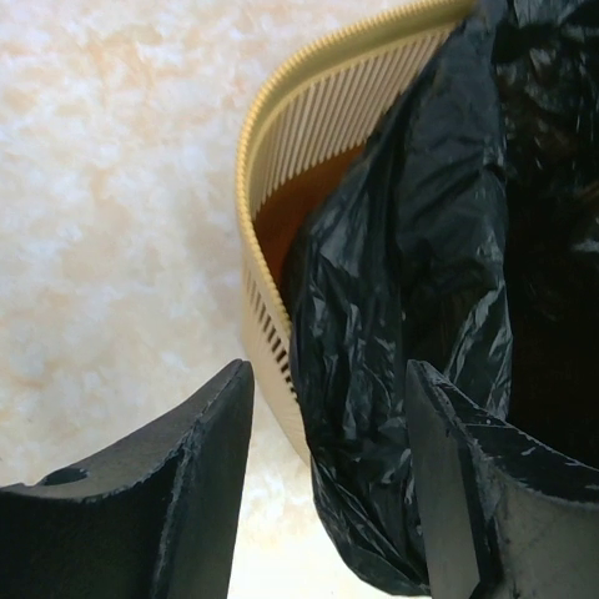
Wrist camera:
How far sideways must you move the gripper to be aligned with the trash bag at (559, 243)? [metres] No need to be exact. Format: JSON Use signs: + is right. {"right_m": 0.15}
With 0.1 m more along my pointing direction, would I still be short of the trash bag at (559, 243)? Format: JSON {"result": true}
